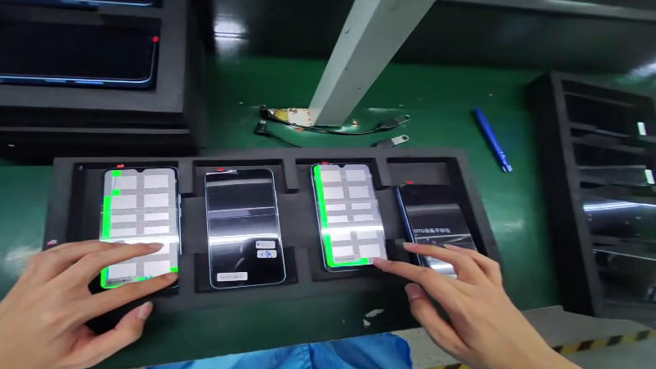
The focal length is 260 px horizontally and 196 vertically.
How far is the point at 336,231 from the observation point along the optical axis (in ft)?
0.97

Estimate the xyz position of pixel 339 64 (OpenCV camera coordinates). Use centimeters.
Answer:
(0.8, -15.0, 26.8)

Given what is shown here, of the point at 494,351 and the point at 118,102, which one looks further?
the point at 494,351

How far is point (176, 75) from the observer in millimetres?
201

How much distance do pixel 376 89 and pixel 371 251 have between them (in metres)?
0.34

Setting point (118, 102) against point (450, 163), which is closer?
point (118, 102)

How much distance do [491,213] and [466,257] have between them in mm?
190

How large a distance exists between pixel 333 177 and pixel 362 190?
42mm

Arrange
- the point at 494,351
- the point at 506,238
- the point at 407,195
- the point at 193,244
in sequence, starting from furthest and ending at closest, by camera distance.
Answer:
the point at 506,238
the point at 407,195
the point at 193,244
the point at 494,351

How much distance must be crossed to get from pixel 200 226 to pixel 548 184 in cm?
50.2

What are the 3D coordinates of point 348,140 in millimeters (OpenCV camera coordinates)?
(25, -78, 372)

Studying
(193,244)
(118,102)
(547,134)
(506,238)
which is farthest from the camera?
(547,134)

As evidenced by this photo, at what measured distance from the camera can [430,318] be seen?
0.707 feet

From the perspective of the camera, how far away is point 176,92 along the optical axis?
0.19 metres

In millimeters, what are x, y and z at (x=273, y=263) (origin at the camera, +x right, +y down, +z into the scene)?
(-59, 112, 258)

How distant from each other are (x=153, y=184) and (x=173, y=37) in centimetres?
17.4

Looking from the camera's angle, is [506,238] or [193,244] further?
[506,238]

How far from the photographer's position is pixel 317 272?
0.27 metres

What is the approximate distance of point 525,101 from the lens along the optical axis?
51.1 centimetres

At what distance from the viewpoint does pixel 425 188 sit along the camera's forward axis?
0.36m

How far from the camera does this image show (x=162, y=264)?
22.6 centimetres

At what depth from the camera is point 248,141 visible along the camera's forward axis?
32.5 centimetres

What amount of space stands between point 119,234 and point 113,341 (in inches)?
5.01
